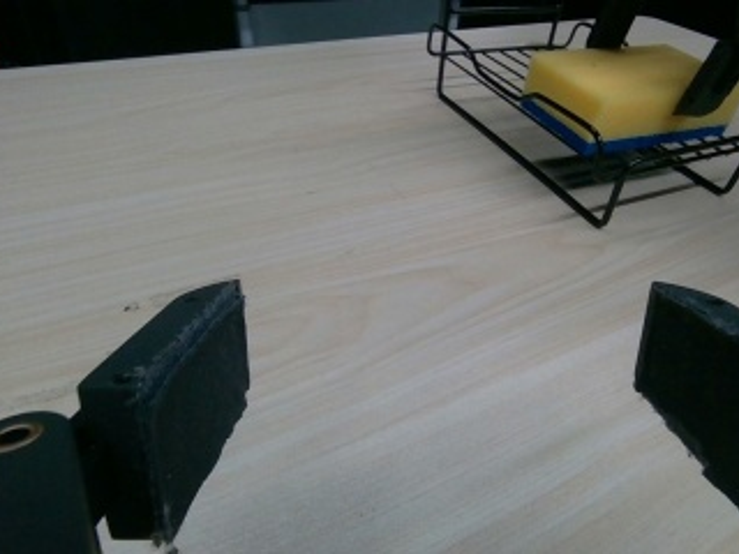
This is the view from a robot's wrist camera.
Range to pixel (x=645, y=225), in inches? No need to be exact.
The camera is 11 inches from pixel (x=645, y=225).
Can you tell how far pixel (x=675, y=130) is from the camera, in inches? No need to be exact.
11 inches, roughly.
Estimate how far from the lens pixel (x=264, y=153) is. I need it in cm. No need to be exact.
The camera is 33 centimetres from pixel (x=264, y=153).
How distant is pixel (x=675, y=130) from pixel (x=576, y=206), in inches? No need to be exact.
That's roughly 3 inches.
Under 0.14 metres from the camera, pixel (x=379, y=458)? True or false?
False
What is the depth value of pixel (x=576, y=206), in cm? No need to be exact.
I'd say 29 centimetres.
